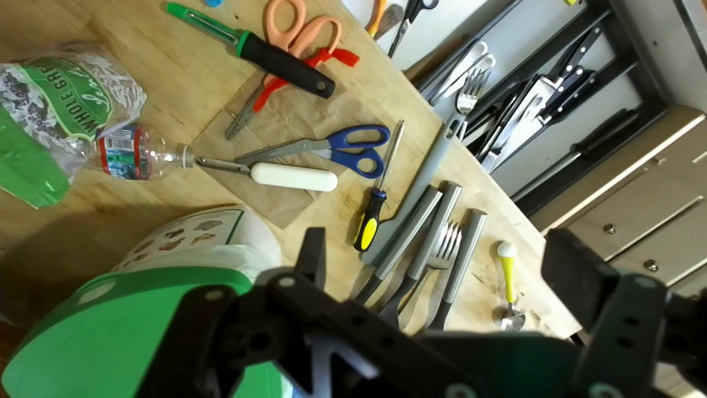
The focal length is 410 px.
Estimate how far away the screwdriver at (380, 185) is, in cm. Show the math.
True size ≈ 19.1 cm
Edge pixels: (361, 251), (399, 122)
Size in pixels = sqrt((399 - 361)^2 + (251 - 122)^2) = 134 px
Depth = focal length * true size / size in pixels = 410 * 19.1 / 134 = 58.4 cm
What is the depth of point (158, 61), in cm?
46.9
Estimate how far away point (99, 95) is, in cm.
38.9
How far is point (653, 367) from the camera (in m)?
0.078
